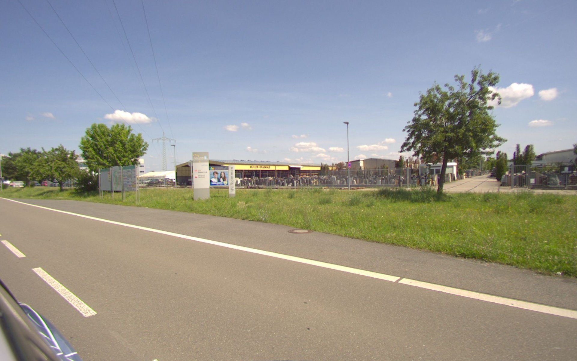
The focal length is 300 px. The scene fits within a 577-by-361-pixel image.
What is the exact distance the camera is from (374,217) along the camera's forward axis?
34.1 ft

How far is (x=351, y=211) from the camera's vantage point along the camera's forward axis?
11.9 m

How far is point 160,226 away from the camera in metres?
10.8

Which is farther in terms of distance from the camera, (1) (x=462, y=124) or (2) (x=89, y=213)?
(2) (x=89, y=213)

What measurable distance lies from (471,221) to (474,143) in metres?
4.62

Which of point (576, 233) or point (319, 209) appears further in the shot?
point (319, 209)

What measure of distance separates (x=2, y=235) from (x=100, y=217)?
497cm

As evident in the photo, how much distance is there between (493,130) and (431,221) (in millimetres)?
5682

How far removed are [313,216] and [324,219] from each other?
520mm

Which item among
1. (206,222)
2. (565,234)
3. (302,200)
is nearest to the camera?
(565,234)

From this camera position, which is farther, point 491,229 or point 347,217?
point 347,217

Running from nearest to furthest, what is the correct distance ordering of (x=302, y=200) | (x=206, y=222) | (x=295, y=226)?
1. (x=295, y=226)
2. (x=206, y=222)
3. (x=302, y=200)

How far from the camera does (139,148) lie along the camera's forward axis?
3167 centimetres

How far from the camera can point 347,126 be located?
29.0 metres

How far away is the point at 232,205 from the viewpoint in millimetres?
14652

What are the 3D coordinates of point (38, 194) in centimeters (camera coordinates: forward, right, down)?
(4163, -3415, 201)

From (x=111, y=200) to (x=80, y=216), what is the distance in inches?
374

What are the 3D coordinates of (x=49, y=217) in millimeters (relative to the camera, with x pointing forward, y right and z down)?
(14466, -11330, 1789)

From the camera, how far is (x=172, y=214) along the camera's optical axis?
14972mm

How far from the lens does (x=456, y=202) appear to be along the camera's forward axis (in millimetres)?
13065

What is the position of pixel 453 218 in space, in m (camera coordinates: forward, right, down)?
(9.26, 5.24, 1.18)

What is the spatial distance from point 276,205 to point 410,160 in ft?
189

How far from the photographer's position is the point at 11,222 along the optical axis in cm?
1278
